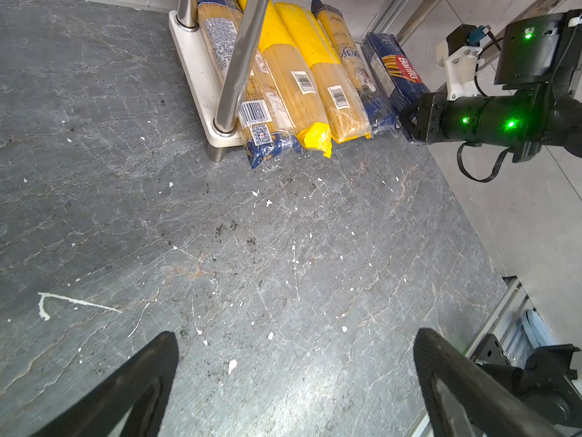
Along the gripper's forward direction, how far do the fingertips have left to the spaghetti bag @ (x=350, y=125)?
Approximately 31.4 centimetres.
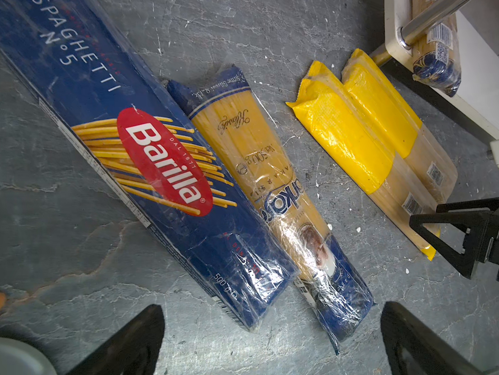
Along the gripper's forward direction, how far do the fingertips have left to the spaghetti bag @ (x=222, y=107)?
Approximately 14.4 centimetres.
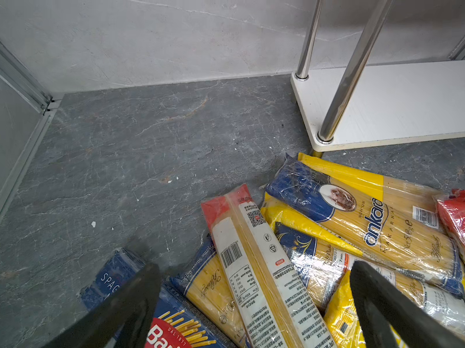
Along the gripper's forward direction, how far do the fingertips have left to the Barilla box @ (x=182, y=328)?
Approximately 6.1 centimetres.
